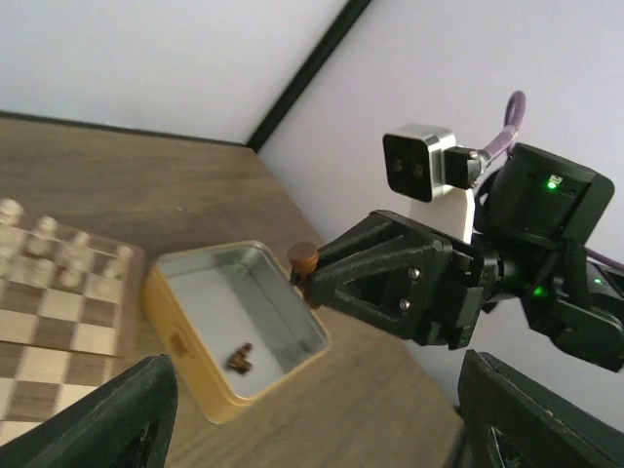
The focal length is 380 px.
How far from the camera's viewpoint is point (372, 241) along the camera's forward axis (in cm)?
24.4

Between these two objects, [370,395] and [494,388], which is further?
[370,395]

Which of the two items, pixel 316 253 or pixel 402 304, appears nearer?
pixel 316 253

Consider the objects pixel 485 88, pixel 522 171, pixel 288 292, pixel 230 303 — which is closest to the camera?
pixel 522 171

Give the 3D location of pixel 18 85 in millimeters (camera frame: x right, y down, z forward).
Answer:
(-391, -199, 495)

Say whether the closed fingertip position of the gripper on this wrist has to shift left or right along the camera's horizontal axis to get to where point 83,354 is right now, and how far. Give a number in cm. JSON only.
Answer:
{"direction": "left", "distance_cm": 20.2}

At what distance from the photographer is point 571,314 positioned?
0.862 ft

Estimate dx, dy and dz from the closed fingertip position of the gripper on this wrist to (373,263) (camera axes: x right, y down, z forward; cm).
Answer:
(3.2, -2.0, 11.9)

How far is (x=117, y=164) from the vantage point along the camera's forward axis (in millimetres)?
555

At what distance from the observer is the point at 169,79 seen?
2.090 feet

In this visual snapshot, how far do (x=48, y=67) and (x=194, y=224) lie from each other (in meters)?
0.279

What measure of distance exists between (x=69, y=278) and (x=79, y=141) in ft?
0.881

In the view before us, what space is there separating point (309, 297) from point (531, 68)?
0.636 metres

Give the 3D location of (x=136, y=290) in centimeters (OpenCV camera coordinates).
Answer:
(-19.1, 5.6, 40.6)

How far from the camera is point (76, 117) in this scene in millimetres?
583

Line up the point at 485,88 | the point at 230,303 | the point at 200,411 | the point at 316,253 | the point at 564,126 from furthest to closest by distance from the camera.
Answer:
1. the point at 485,88
2. the point at 564,126
3. the point at 230,303
4. the point at 200,411
5. the point at 316,253

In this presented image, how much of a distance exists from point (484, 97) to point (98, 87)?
0.633 m

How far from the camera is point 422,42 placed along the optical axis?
28.13 inches

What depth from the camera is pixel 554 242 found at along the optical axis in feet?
0.892

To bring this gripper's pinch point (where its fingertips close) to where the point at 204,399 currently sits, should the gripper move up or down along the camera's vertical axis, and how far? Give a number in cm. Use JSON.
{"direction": "down", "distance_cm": 12.9}

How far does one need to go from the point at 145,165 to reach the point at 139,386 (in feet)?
1.927

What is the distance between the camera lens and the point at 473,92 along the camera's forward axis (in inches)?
26.76

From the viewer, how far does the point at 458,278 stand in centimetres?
23.0

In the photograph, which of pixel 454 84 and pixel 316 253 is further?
pixel 454 84

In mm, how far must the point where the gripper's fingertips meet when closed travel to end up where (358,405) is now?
494

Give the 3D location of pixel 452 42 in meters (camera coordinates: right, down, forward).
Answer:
(0.248, -0.354, 0.687)
